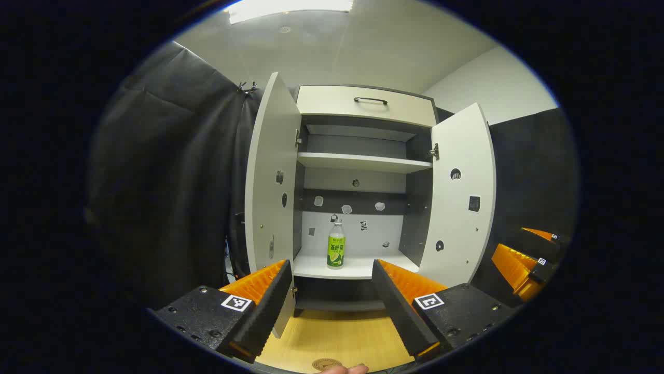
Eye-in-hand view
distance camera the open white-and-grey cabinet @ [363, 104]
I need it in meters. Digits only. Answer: 0.496
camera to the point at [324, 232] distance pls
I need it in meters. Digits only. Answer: 0.756
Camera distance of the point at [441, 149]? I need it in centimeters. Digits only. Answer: 44.0
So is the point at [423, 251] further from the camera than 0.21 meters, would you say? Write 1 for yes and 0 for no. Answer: 1
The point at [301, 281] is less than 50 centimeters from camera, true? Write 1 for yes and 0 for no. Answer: 0
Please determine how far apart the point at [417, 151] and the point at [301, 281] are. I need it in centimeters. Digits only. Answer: 86.6
